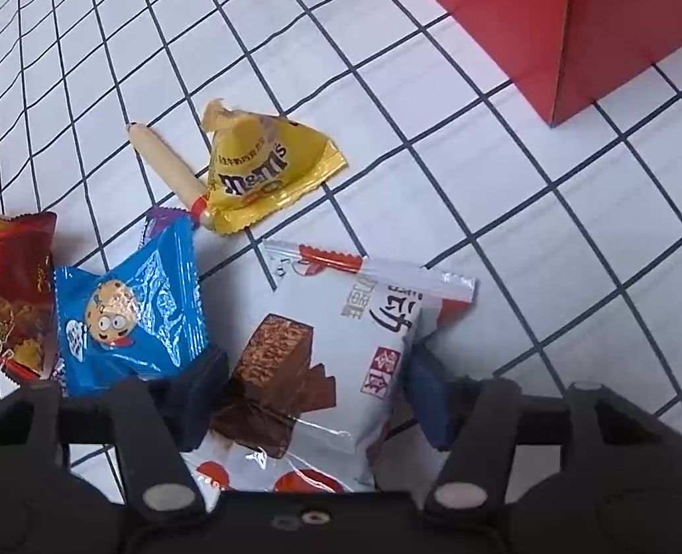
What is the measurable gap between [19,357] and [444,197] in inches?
7.99

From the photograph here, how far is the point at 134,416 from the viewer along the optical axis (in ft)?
0.260

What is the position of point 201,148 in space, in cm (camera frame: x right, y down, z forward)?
(-6.7, -6.1, 22.4)

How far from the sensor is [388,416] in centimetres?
13.2

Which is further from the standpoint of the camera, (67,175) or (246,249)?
(67,175)

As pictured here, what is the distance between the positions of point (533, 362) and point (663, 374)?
5.1 centimetres

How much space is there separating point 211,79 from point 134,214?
0.079 m

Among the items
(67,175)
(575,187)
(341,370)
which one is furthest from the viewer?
(67,175)

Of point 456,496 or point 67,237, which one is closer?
point 456,496

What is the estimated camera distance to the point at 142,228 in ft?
0.741

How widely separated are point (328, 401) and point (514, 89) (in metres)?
0.144

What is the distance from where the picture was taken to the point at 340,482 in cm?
12.4

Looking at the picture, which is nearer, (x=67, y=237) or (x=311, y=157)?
(x=311, y=157)

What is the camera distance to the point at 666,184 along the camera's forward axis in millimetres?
159

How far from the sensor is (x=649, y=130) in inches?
6.47

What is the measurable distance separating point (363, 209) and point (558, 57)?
95 mm

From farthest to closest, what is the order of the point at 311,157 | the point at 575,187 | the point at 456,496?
the point at 311,157 > the point at 575,187 > the point at 456,496

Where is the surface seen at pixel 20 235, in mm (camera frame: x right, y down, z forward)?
(-149, -17, 194)

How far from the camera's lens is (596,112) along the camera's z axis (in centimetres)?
17.2

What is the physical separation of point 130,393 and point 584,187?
16.6 centimetres

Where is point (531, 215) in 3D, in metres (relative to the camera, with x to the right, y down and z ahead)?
(0.071, -0.022, 0.174)

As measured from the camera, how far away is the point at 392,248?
187 mm

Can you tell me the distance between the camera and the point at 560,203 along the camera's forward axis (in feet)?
0.562
